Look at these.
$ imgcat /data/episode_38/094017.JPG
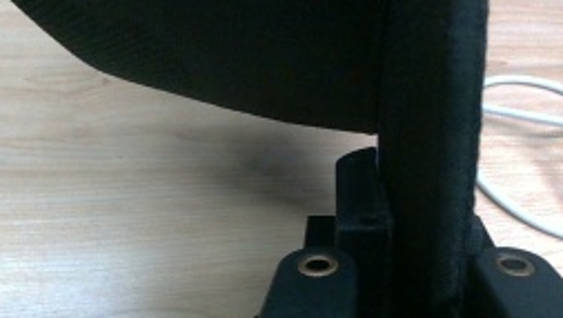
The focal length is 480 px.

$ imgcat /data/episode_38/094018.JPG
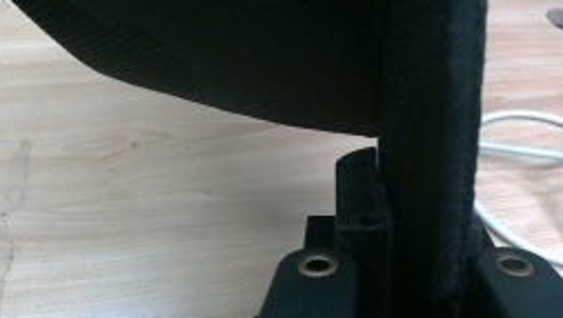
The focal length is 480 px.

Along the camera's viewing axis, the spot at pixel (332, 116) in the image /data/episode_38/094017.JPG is 5.7 in out.
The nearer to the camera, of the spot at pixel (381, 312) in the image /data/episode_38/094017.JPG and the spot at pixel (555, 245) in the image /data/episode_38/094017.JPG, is the spot at pixel (381, 312) in the image /data/episode_38/094017.JPG.
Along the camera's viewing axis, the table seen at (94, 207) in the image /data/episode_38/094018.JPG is 10.8 in out.
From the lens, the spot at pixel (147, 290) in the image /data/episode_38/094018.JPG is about 9.5 in away.
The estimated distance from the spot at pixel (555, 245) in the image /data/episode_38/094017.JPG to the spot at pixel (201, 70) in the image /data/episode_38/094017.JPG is 7.9 in.
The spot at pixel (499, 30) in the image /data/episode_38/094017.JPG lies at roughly 14.5 in from the camera.
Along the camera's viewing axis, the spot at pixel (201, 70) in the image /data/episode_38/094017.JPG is 5.9 in out.
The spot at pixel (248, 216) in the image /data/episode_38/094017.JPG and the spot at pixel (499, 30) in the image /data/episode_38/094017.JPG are 10.5 in apart.
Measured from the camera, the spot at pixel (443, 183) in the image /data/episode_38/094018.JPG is 2.5 in away.
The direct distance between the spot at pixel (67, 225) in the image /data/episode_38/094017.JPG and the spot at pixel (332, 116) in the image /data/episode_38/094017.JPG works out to 5.5 in.
